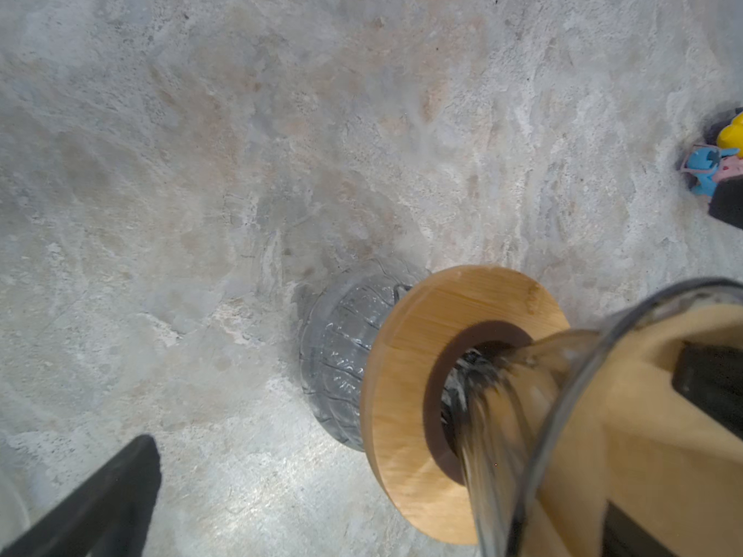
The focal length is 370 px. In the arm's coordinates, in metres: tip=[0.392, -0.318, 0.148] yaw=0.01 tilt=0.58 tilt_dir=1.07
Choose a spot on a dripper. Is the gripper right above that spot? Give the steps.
Dripper: at (402, 362)
Where the gripper would land: (267, 339)
Error right in the picture ~ 0.033 m
Error up in the picture ~ 0.013 m, ignoring height (the point only appears below the landing spot because of the viewpoint)
Picture right, in the arm's axes = (cos(yaw), sin(yaw)) = (cos(0.01), sin(0.01)) = (1.000, 0.010)
Picture up, in the arm's axes = (-sin(yaw), cos(yaw)) = (-0.010, 1.000)
Move = error right * picture right + error up * picture up = 0.033 * (1.000, 0.010) + 0.013 * (-0.010, 1.000) = (0.033, 0.013) m
Target = tip + move = (0.392, -0.318) + (0.033, 0.013) = (0.425, -0.305) m
Distance to move = sqrt(0.033**2 + 0.013**2) = 0.035 m
Lined up (within 0.02 m)? 0.035 >= 0.02, so no
